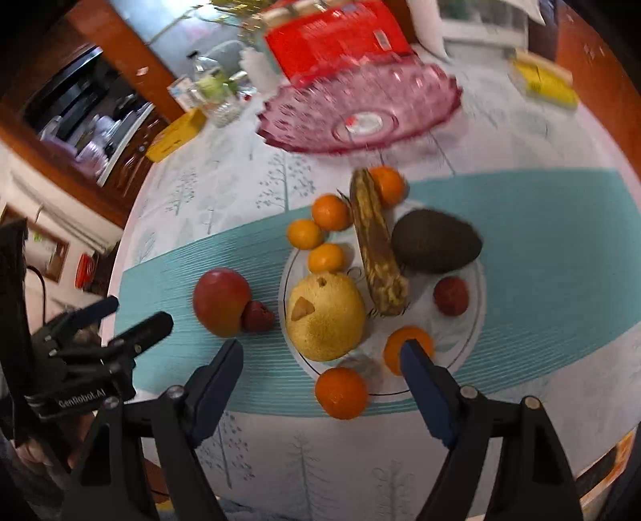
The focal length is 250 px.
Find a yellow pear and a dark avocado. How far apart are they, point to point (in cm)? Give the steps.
Yellow pear: at (325, 306), depth ≈ 17.4 cm
Dark avocado: at (430, 241), depth ≈ 17.6 cm
Gap in the image plane ≈ 9.5 cm
Depth gap = 17.6 − 17.4 = 0.2 cm
Distance = √(gap in the image plane² + depth gap²) = √(9.5² + 0.2²) = 9.5 cm
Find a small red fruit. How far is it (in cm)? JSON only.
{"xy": [450, 291], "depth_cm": 17.5}
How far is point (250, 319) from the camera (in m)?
0.225
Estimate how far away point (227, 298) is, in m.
0.212
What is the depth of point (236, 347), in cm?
10.5
